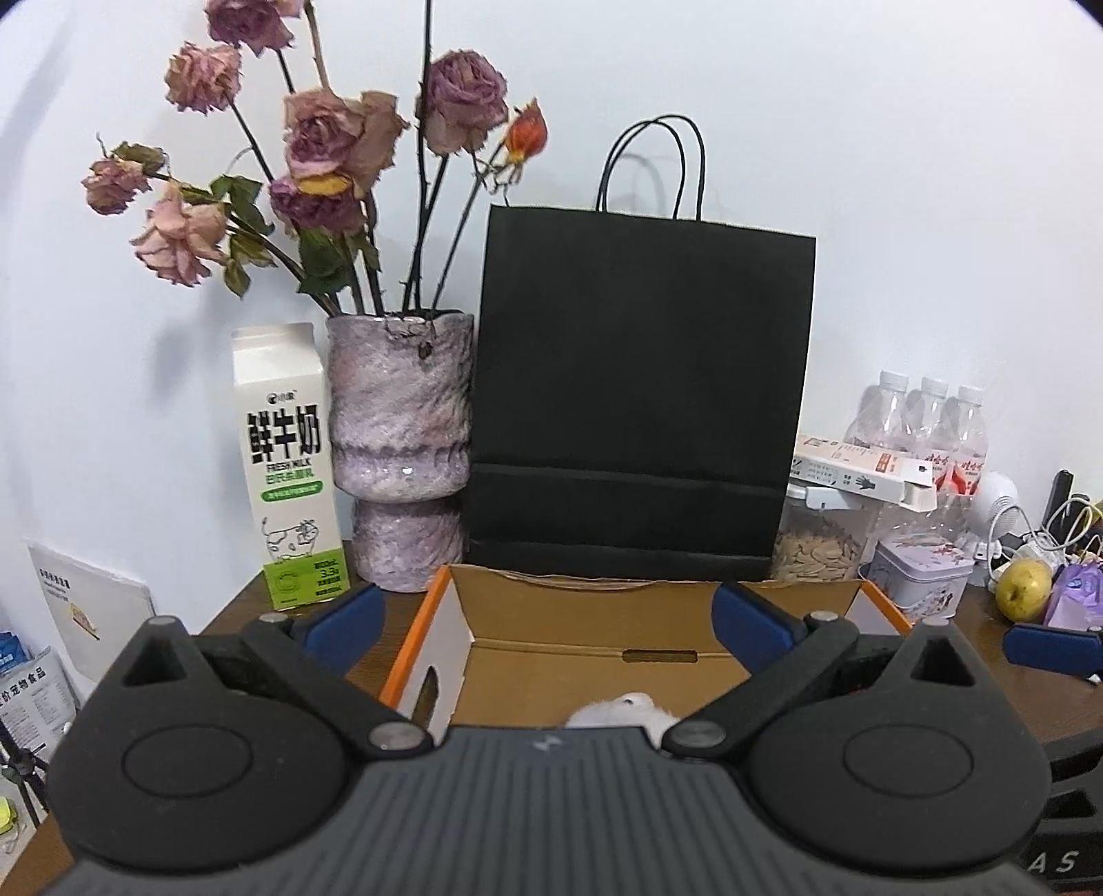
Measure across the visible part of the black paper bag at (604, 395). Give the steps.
True size ≈ 25.4 cm
Endpoints: (473, 384), (798, 412)
Size in pixels = √((798 - 473)² + (412 - 384)²) = 326 px
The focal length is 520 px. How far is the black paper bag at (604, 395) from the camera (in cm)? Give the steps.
Distance = focal length · true size / size in pixels = 520 · 25.4 / 326 = 40.5 cm
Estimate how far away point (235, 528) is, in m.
0.575
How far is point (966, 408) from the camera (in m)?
0.447
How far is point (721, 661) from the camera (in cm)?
36.9
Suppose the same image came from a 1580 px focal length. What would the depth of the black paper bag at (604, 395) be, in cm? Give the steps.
Distance = focal length · true size / size in pixels = 1580 · 25.4 / 326 = 123.1 cm
